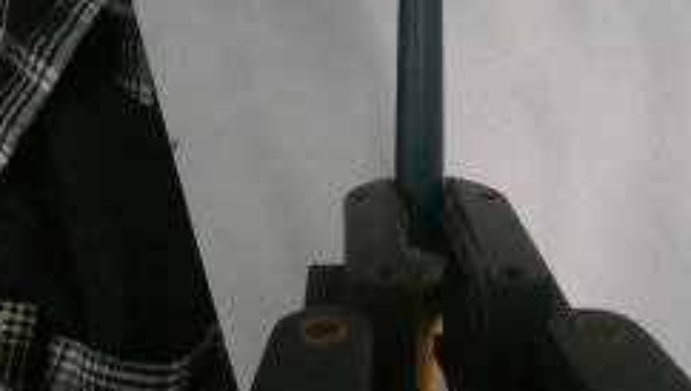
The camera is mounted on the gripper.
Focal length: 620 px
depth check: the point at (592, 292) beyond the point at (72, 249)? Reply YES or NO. NO
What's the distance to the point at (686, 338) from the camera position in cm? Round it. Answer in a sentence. Along the camera's viewing axis, the point at (686, 338) is 16 centimetres out.
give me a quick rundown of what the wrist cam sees Two dark gripper fingers come in from the bottom, with a long, dark blue rod-like object between their tips that runs up out of frame. Behind them is a plain, pale, slightly wrinkled-looking surface. Black cloth with black-and-white plaid areas fills the left side.
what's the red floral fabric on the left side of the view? The fabric on the left is black with a black-and-white plaid pattern, not red floral.
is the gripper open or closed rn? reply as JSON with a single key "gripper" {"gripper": "closed"}
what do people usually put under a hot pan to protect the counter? A trivet
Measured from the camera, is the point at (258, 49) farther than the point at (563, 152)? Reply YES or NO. YES
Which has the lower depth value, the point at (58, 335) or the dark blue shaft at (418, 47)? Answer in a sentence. For the point at (58, 335) versus the dark blue shaft at (418, 47), closer to the camera is the dark blue shaft at (418, 47).
